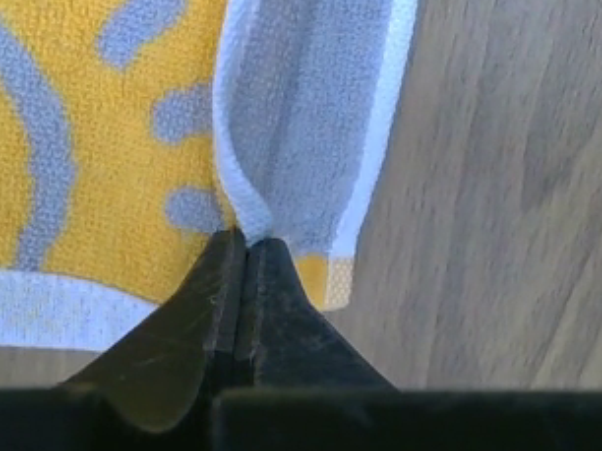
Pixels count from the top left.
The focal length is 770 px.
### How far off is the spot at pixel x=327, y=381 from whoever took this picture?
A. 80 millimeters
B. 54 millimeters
A

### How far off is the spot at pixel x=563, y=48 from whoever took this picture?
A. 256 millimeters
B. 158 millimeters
B

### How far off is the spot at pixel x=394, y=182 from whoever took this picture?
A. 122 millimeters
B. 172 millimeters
B

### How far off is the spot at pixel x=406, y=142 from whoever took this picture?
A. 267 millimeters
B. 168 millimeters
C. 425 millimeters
B

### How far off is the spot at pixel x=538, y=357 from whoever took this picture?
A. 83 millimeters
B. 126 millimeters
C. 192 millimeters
C

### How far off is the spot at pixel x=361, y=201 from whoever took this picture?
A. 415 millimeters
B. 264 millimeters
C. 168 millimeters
C

